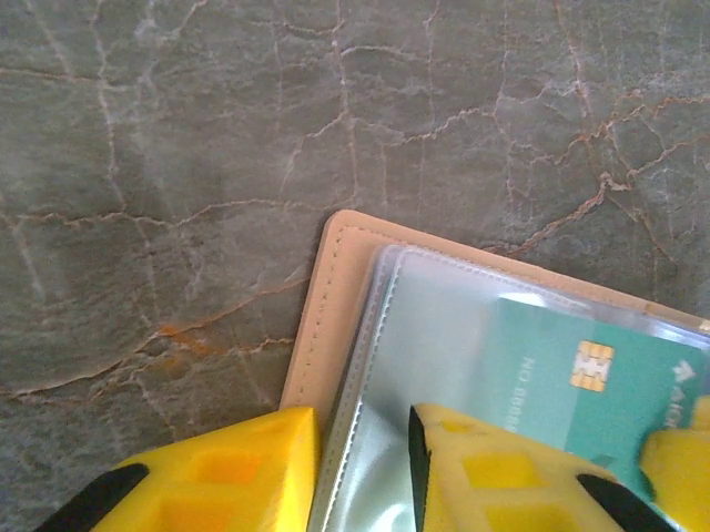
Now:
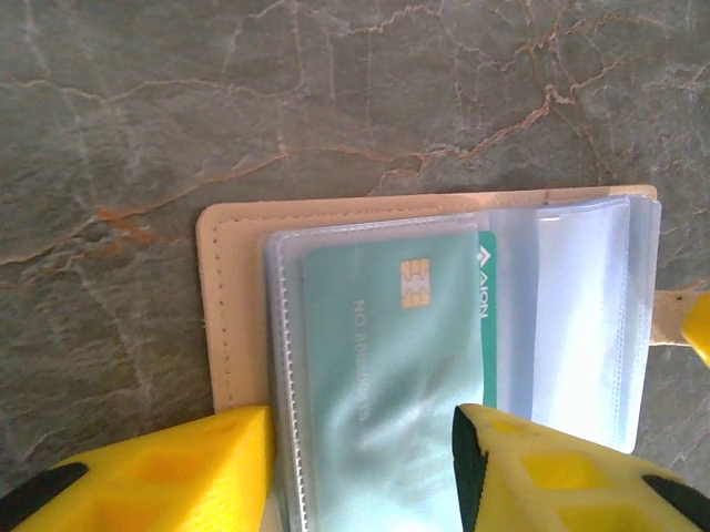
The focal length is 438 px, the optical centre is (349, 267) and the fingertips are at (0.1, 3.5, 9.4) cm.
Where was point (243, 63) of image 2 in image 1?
[300, 180]
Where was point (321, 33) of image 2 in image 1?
[375, 145]
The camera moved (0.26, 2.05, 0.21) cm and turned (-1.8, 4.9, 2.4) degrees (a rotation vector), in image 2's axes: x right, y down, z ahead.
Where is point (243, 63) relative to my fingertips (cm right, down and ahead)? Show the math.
Match in image 1: (300, 180)
Lens distortion: small
Corrected for the turn = (300, 180) rotated by (1.8, -4.9, -2.4) degrees = (257, 167)
Shift in y = 167 - 63 = 104 px
Pixels from centre = 167 - 267 = -100 px
Depth = (focal length * move down - pixels from centre * move ahead) / shift = (438 * 2.05 - (-100) * 0.21) / 104 = (897.9 - (-21)) / 104 = 918.9 / 104 = 8.8 cm
Right of the camera = (x - centre x) * depth / focal length = (243 - 349) * 8.8 / 438 = -2.1 cm
Down from the camera = (y - centre y) * depth / focal length = (63 - 267) * 8.8 / 438 = -4.1 cm
From the fingertips = (right, down, depth) - fingertips = (-2.1, -4.1, 8.8) - (0.1, 3.5, 9.4) = (-2.2, -7.6, -0.6) cm
Between the fingers? no
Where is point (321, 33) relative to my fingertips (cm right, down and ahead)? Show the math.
Match in image 1: (375, 145)
Lens distortion: small
Corrected for the turn = (375, 145) rotated by (1.8, -4.9, -2.4) degrees = (332, 130)
Shift in y = 130 - 33 = 97 px
Pixels from centre = 130 - 267 = -137 px
Depth = (focal length * move down - pixels from centre * move ahead) / shift = (438 * 2.05 - (-137) * 0.21) / 97 = (897.9 - (-28.77)) / 97 = 926.67 / 97 = 9.6 cm
Right of the camera = (x - centre x) * depth / focal length = (321 - 349) * 9.6 / 438 = -0.6 cm
Down from the camera = (y - centre y) * depth / focal length = (33 - 267) * 9.6 / 438 = -5.1 cm
From the fingertips = (right, down, depth) - fingertips = (-0.6, -5.1, 9.6) - (0.1, 3.5, 9.4) = (-0.7, -8.6, 0.2) cm
Between the fingers? no
